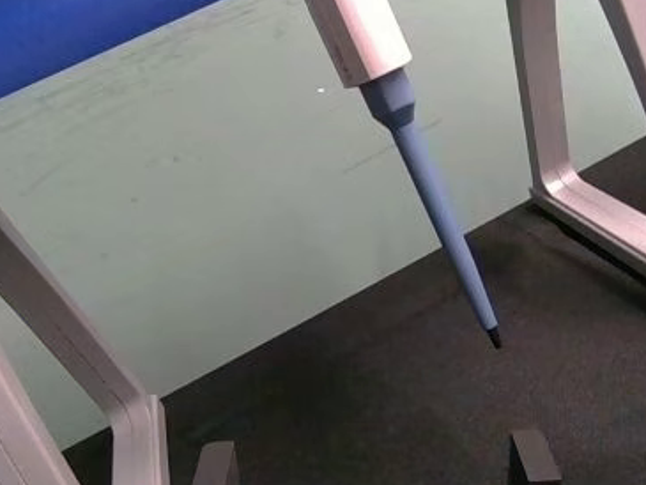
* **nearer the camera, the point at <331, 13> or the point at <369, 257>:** point at <331, 13>
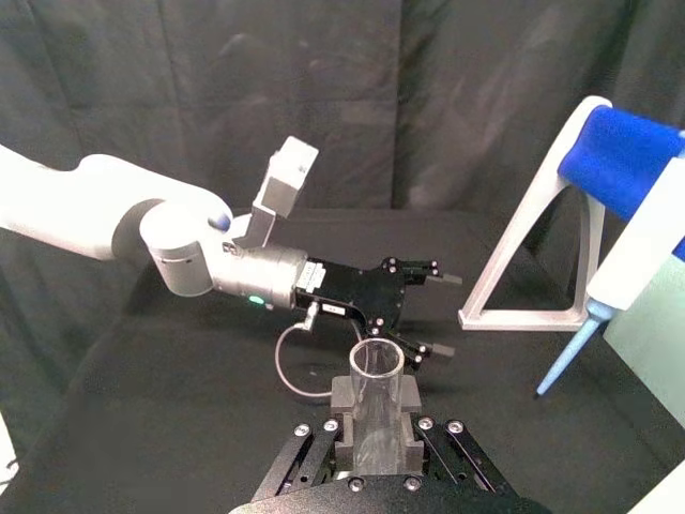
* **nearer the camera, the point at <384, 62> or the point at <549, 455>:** point at <549, 455>
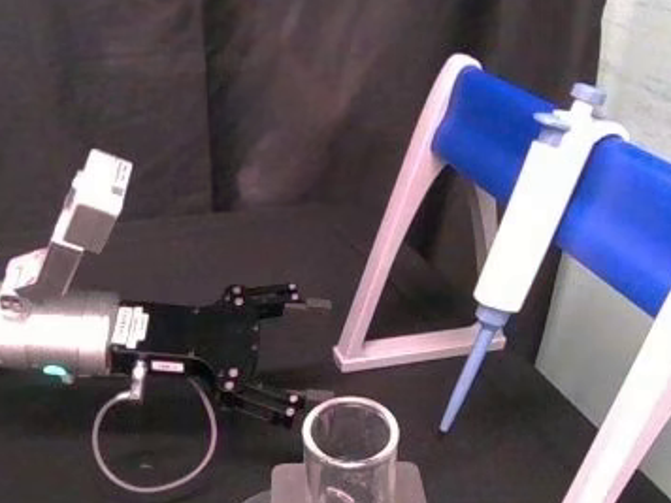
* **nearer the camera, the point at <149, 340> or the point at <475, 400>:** point at <149, 340>
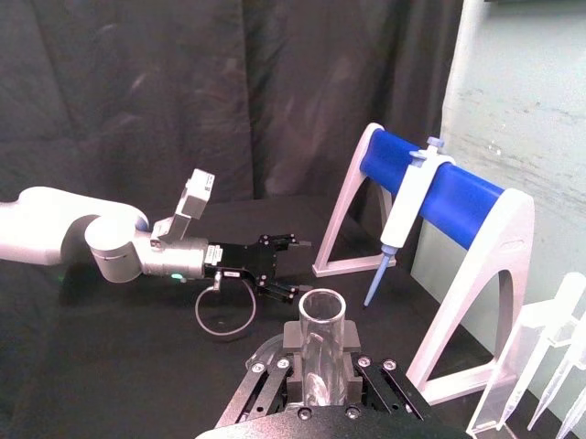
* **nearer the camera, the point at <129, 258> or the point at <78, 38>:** point at <129, 258>
